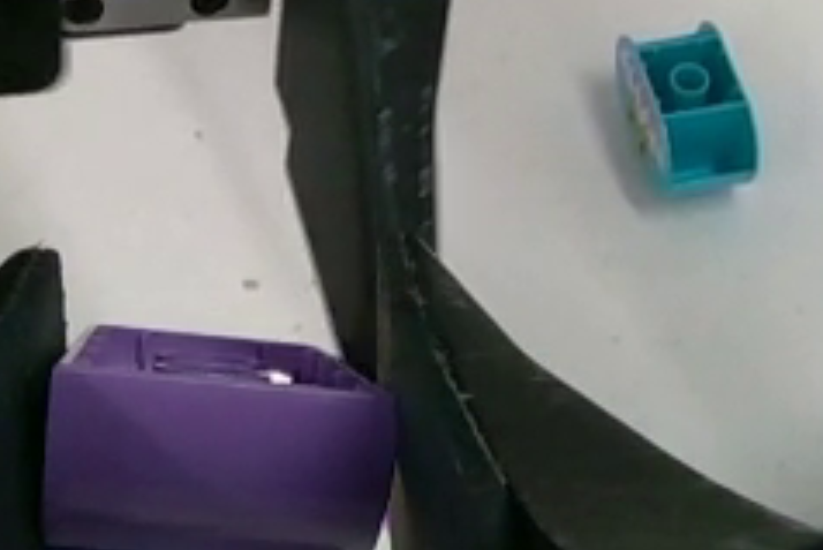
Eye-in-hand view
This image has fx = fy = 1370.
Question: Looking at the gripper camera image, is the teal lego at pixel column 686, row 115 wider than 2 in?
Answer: no

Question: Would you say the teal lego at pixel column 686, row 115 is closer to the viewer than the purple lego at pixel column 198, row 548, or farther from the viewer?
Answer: farther

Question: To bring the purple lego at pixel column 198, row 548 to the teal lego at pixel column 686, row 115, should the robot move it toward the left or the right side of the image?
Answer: right

